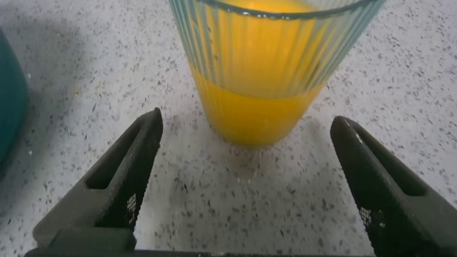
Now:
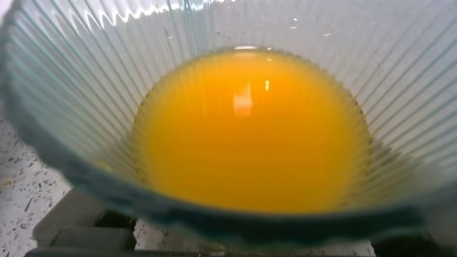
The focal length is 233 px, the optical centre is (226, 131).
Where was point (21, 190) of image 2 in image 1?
[87, 97]
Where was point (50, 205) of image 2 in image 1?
[110, 108]
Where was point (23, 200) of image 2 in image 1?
[90, 104]
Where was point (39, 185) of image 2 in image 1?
[100, 94]
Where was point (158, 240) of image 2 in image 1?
[190, 131]
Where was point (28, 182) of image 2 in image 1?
[91, 92]
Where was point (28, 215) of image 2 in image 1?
[95, 113]
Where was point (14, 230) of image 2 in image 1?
[87, 121]
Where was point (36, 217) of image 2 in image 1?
[101, 115]
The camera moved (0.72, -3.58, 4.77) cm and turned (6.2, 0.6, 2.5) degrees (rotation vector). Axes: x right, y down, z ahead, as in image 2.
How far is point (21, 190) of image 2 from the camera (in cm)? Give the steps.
In image 1: (87, 97)
Lens distortion: small
Without the rotation = (87, 97) rotated by (-6.2, -0.6, -2.5) degrees = (84, 128)
Parallax in x = 84 - 21 = 63 px
Pixels from centre = 84 - 226 = -142 px
Depth = (focal length * move right - pixels from centre * move ahead) / parallax = (233 * 0.72 - (-142) * 4.77) / 63 = (167.76 - (-677.34)) / 63 = 845.1 / 63 = 13.4 cm
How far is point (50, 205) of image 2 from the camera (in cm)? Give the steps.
In image 1: (110, 108)
Lens distortion: small
Without the rotation = (110, 108) rotated by (-6.2, -0.6, -2.5) degrees = (107, 138)
Parallax in y = 138 - 205 = -67 px
Pixels from centre = 138 - 131 = 7 px
Depth = (focal length * move down - pixels from centre * move ahead) / parallax = (233 * (-3.58) - 7 * 4.77) / (-67) = (-834.14 - 33.39) / (-67) = -867.53 / (-67) = 12.9 cm
